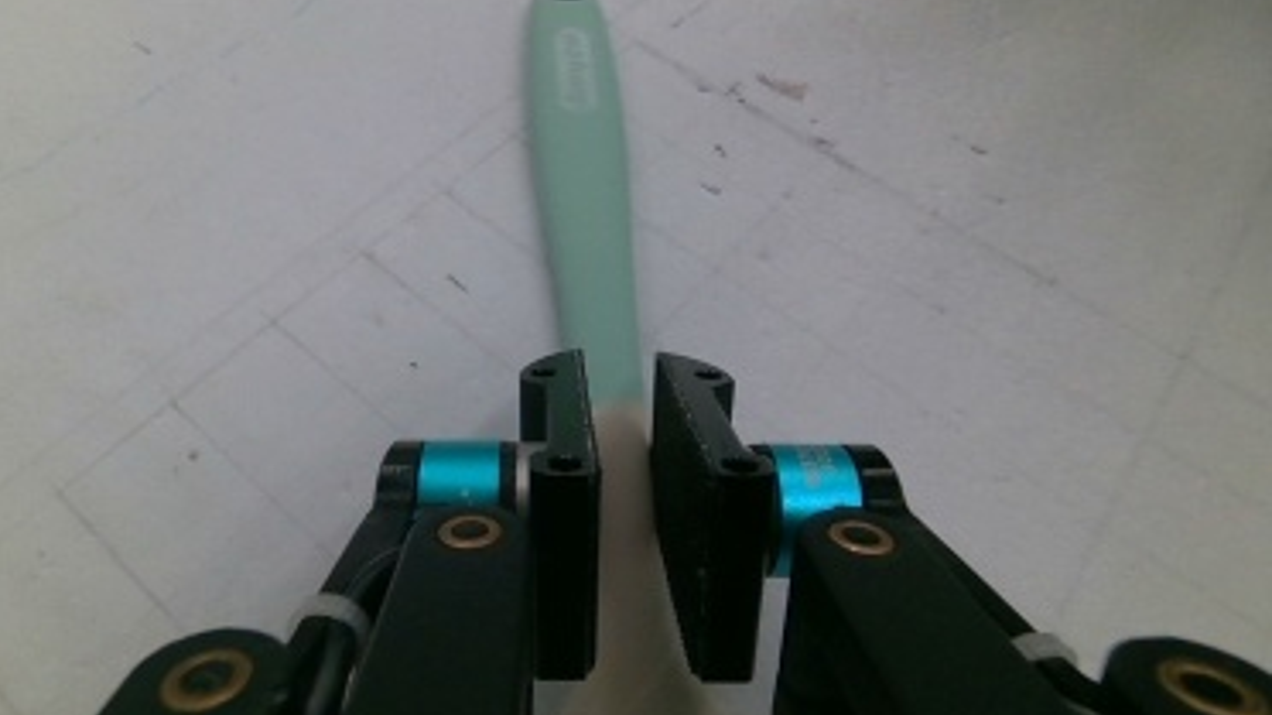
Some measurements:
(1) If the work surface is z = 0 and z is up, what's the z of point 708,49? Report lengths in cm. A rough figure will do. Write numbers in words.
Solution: Zero centimetres.
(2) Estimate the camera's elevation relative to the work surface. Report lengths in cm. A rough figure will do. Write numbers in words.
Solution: Ten centimetres.
